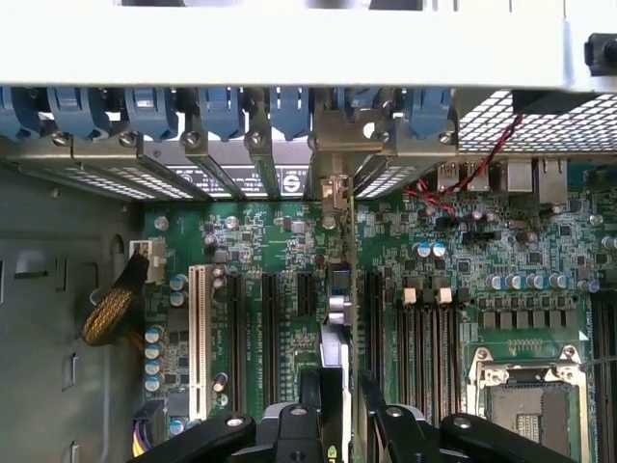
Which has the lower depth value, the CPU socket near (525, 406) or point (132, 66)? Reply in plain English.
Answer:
In this photo, of the CPU socket near (525, 406) and point (132, 66), the one closer to the camera is point (132, 66).
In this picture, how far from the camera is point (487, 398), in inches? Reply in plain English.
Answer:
Relative to the camera, point (487, 398) sits at a depth of 9.0 inches.
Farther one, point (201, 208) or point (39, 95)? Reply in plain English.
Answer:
Of point (201, 208) and point (39, 95), the more distant from the viewpoint is point (201, 208).
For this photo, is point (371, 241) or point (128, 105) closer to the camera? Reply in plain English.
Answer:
In this photo, of point (371, 241) and point (128, 105), the one closer to the camera is point (128, 105).
